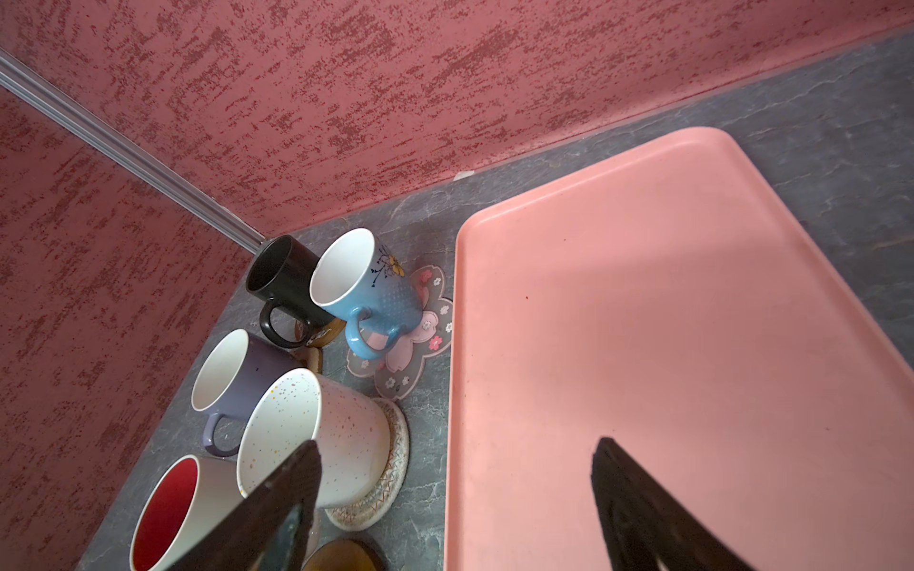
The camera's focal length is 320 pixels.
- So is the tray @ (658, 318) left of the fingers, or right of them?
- Right
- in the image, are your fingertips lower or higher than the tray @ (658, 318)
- Lower
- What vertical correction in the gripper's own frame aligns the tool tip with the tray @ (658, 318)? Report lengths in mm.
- 47 mm down
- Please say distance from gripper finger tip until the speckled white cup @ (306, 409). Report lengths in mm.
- Roughly 254 mm
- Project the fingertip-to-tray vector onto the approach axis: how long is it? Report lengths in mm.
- Roughly 139 mm
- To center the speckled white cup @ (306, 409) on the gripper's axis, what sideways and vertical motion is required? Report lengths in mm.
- 132 mm left, 151 mm down
